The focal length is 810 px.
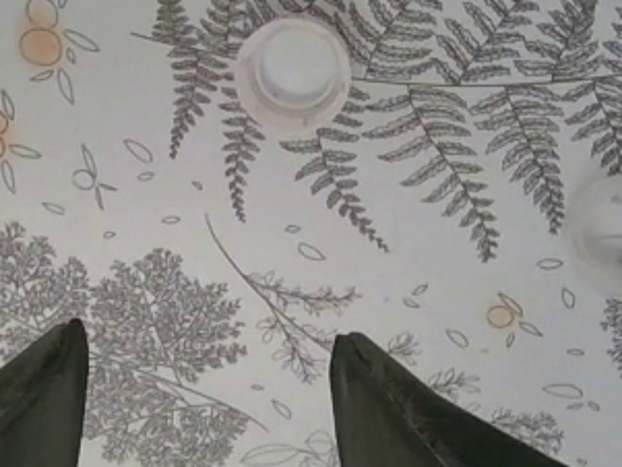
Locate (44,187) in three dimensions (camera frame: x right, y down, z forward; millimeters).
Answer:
(-83, -15, 247)

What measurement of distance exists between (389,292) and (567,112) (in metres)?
0.071

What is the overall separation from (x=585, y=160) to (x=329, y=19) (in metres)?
0.078

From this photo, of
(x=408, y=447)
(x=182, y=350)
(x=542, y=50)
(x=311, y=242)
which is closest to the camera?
(x=408, y=447)

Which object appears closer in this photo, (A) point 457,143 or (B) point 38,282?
(A) point 457,143

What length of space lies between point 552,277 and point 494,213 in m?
0.026

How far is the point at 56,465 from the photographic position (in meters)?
0.116

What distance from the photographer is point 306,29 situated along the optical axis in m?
0.212

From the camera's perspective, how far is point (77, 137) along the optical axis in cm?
23.9

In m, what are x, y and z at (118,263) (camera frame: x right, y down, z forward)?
(-0.062, 0.010, 0.256)

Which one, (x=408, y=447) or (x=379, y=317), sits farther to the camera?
(x=379, y=317)

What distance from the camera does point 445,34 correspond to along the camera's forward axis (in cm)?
21.5

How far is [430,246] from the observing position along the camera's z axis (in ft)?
0.790

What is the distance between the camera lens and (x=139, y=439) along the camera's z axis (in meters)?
0.285

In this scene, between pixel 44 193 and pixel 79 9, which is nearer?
pixel 79 9

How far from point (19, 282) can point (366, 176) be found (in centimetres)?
12.1

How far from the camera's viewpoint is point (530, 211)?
23.3cm

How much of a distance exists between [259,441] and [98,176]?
106 mm

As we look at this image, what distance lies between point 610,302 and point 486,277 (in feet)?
0.115

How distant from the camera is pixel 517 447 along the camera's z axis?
94 millimetres

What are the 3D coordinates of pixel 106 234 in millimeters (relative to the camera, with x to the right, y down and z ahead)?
(-65, 0, 252)

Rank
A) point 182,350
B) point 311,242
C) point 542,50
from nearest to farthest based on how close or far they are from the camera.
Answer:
point 542,50
point 311,242
point 182,350

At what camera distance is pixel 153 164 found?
0.240 metres
